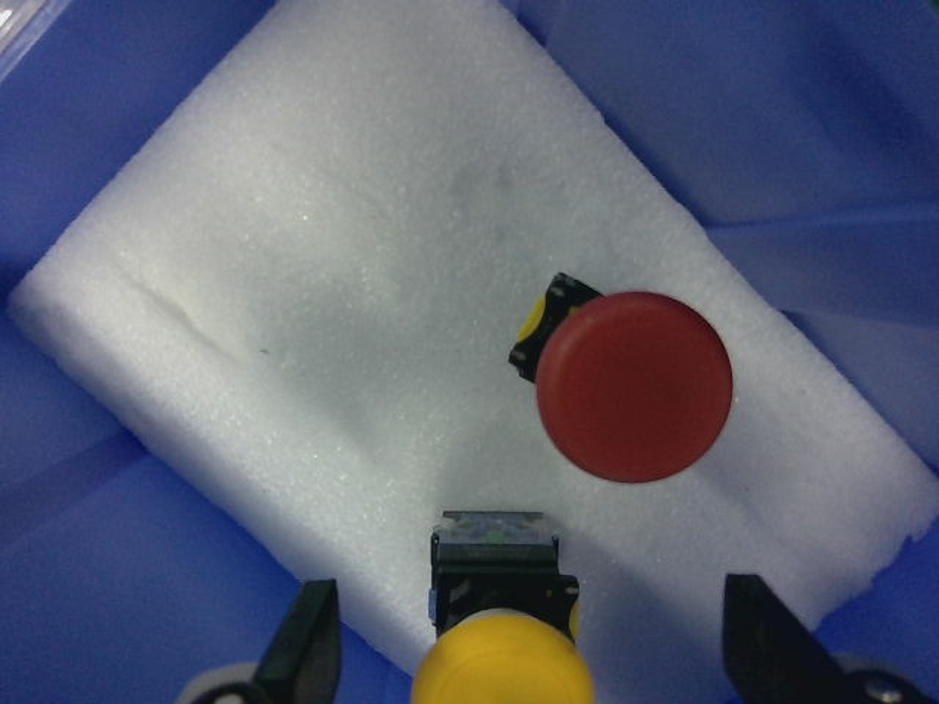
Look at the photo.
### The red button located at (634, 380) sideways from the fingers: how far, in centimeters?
1.8 centimeters right

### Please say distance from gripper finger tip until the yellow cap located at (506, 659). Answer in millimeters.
approx. 24 millimeters

